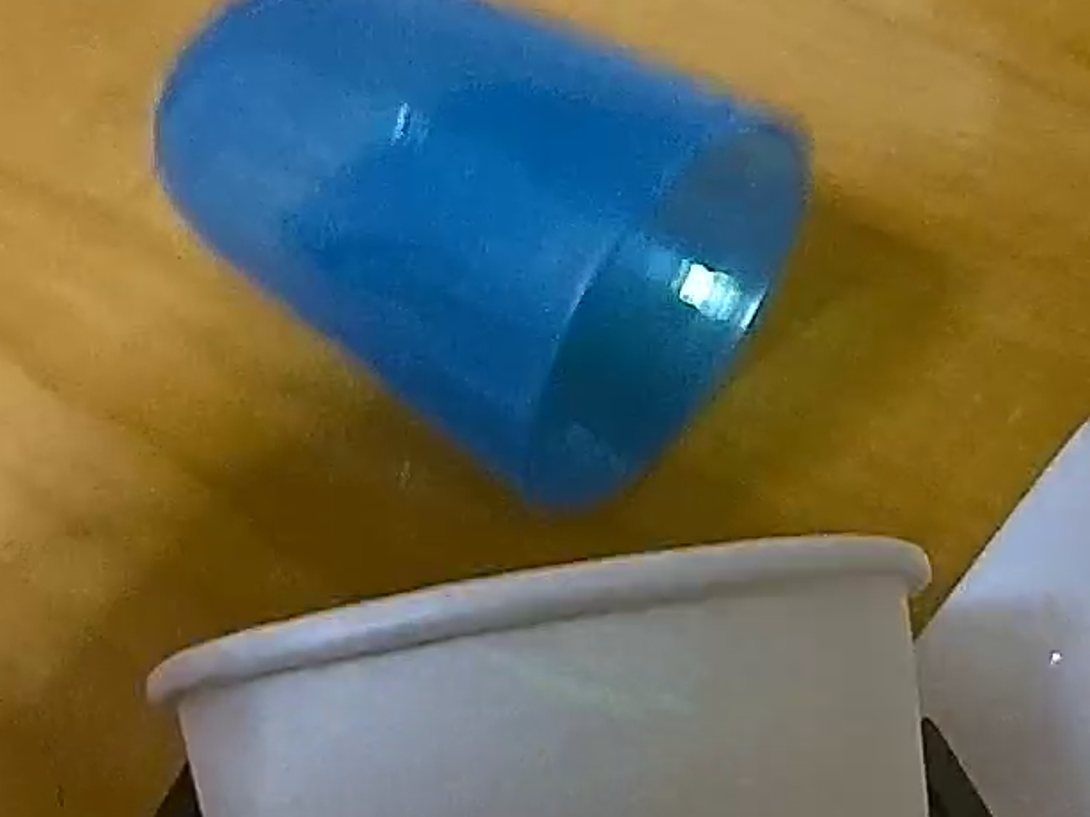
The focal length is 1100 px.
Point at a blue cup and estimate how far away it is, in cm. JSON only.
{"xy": [473, 251], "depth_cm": 14.6}
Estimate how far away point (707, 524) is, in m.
0.179
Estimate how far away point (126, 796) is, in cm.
15.7
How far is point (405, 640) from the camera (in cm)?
6.7
